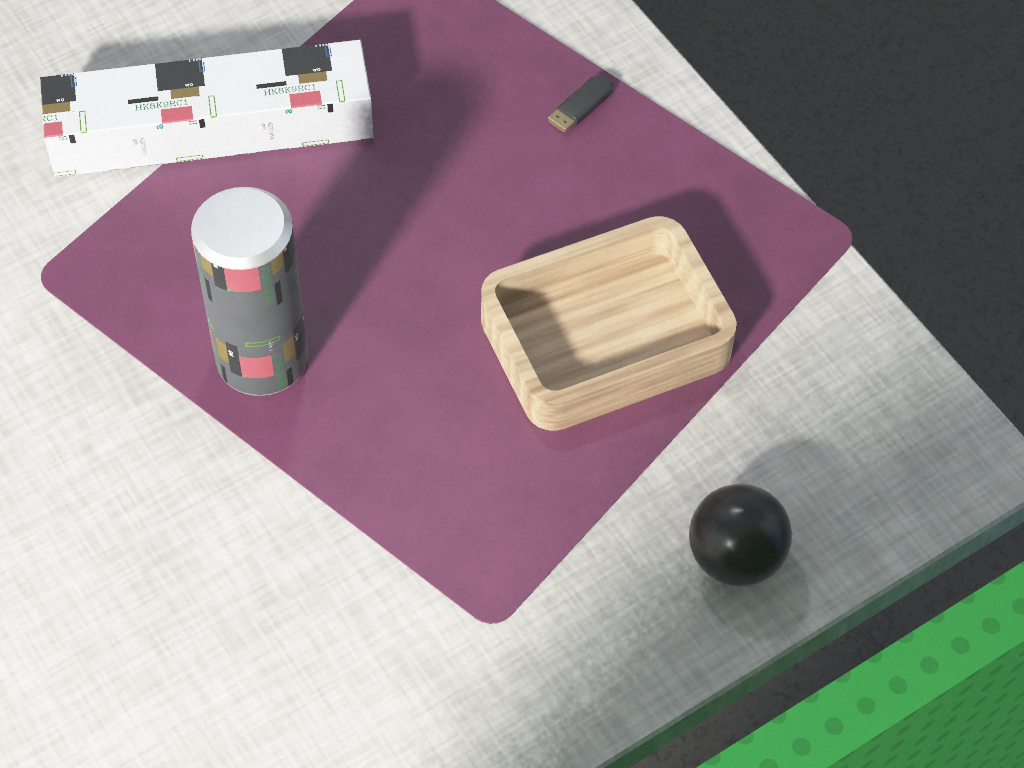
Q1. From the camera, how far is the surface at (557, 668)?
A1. 3.7ft

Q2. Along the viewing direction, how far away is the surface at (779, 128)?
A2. 7.0ft

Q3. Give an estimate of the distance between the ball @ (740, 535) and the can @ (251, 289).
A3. 0.9ft

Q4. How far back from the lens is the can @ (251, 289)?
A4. 3.7ft

